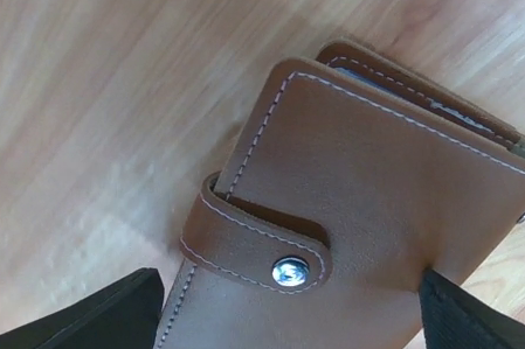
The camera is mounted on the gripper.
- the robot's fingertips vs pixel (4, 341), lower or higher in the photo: higher
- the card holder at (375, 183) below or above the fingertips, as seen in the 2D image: above
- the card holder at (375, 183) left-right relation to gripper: right
